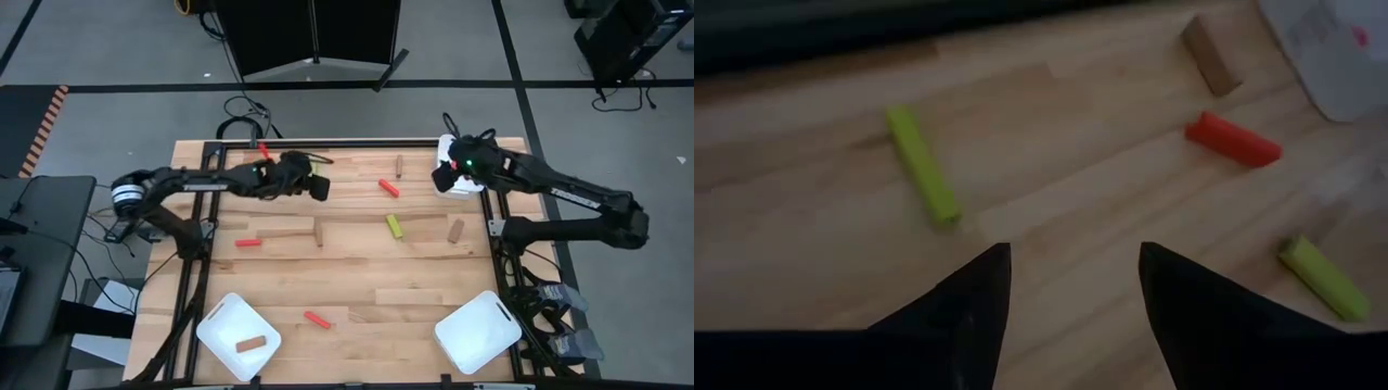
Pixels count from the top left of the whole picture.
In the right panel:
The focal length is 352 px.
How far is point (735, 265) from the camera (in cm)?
17.3
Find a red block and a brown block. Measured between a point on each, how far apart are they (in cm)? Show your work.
Red block: pixel (1233, 138), depth ≈ 28.1 cm
Brown block: pixel (1210, 55), depth ≈ 31.6 cm
Gap across the image ≈ 8.3 cm
Depth gap = 31.6 - 28.1 = 3.5 cm
Distance = √(gap across the image² + depth gap²) = √(8.3² + 3.5²) = 9.0 cm
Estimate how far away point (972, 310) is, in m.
0.068
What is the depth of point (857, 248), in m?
0.192
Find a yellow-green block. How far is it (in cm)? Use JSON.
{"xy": [923, 166], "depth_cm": 19.9}
